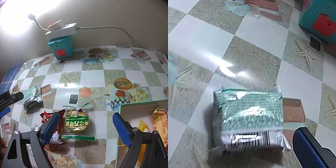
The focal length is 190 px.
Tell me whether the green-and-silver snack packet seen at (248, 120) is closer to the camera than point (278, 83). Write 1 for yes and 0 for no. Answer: 1
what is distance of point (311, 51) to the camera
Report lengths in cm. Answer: 25.9 cm
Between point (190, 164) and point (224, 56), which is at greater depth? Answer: Point (224, 56)
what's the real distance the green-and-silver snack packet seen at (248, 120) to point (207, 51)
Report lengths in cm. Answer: 9.2 cm
